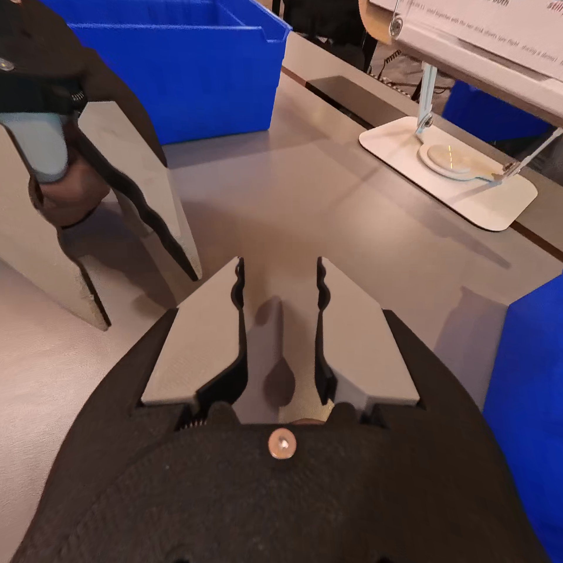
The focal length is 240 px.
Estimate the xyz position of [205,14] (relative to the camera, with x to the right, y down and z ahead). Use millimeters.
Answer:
(-110, -387, 343)

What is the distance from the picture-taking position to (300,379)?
0.543ft

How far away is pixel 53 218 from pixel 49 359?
93 millimetres

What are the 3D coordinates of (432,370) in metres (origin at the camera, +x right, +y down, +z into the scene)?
(0.045, 0.026, 0.070)

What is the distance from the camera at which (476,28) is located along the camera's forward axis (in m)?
0.196

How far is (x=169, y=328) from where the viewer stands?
83 millimetres

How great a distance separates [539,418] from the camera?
125 millimetres

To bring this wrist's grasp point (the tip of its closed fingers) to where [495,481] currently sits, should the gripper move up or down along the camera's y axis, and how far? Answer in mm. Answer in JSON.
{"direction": "down", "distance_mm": 55}

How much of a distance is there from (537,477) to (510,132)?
1.471 meters

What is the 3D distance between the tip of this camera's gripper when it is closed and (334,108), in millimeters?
371

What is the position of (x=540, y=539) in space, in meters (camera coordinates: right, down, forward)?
(0.103, 0.103, 0.094)

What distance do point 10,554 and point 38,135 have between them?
201mm

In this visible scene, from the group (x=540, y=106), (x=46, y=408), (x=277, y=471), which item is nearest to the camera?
(x=277, y=471)

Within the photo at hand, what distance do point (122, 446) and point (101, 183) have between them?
0.557 ft

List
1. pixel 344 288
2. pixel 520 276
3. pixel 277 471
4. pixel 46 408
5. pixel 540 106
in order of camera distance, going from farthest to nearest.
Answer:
pixel 520 276, pixel 540 106, pixel 46 408, pixel 344 288, pixel 277 471

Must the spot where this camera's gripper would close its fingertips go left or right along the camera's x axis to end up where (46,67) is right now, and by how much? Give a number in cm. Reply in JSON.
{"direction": "left", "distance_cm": 10.6}

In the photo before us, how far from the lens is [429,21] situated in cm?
21.3

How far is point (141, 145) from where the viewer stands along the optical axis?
126 mm

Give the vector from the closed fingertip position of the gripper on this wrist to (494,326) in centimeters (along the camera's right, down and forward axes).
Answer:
(18.9, 5.5, 5.6)

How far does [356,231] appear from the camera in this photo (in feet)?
0.817

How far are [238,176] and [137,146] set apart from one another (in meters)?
0.156

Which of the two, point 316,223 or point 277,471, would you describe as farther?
point 316,223

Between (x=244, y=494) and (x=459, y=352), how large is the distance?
213 mm

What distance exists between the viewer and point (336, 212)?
260 millimetres

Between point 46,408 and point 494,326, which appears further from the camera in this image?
point 494,326

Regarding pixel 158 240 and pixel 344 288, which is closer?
pixel 344 288

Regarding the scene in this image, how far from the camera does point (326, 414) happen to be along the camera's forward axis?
0.513 ft
